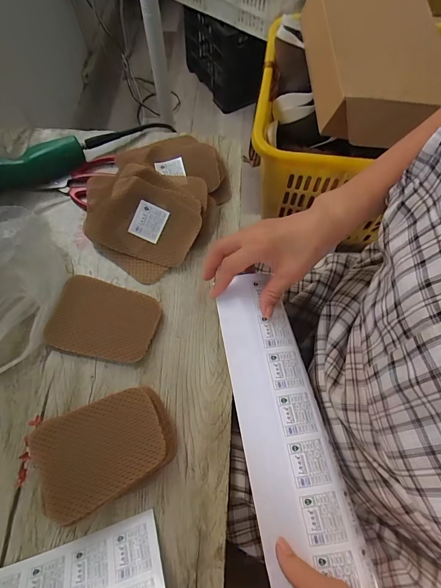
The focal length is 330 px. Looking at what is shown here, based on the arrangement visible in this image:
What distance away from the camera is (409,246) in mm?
236

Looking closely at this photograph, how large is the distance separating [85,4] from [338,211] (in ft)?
5.064

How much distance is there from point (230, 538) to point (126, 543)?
11.0 centimetres

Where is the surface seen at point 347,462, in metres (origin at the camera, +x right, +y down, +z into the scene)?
(0.126, 0.169, 0.316)

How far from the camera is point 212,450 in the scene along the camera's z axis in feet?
1.111

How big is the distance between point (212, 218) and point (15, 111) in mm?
1424

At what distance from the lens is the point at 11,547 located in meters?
0.302

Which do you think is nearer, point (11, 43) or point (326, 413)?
point (326, 413)

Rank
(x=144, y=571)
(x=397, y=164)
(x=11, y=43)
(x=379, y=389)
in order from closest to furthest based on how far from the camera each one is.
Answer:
(x=379, y=389) → (x=144, y=571) → (x=397, y=164) → (x=11, y=43)

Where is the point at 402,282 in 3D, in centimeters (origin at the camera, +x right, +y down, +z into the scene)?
(12.6, -0.7, 23.0)

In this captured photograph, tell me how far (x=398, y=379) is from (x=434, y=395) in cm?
2.9

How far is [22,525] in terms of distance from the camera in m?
0.311

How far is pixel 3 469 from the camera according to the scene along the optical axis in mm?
334

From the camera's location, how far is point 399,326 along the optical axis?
226 millimetres

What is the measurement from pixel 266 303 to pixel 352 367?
0.356 feet

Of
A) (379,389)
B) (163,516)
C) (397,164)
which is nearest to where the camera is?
(379,389)

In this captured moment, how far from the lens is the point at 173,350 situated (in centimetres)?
38.9

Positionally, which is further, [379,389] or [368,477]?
[368,477]

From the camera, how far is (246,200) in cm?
138.0

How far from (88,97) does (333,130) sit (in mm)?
1174

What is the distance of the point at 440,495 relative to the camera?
0.195m

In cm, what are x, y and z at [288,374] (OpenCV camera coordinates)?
(7.0, 8.5, 33.6)
